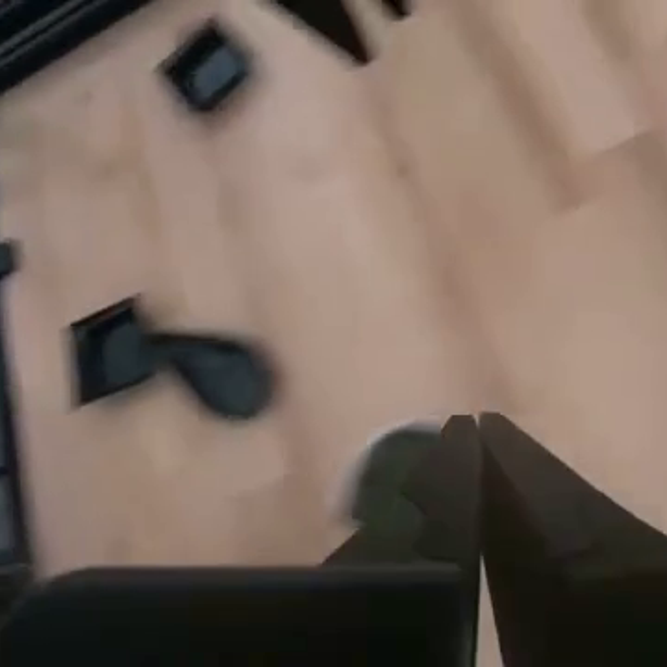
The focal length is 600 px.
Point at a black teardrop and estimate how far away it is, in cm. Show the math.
Location: (223, 367)
Edges: (205, 404), (216, 337)
Size in the image = √((216 - 205)² + (404 - 337)²) = 68 px
Real size ≈ 4.2 cm
Depth = focal length × real size / size in the image = 600 × 4.2 / 68 = 37.1 cm
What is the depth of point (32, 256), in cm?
46.4
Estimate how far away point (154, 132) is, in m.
0.456
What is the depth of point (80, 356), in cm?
41.0
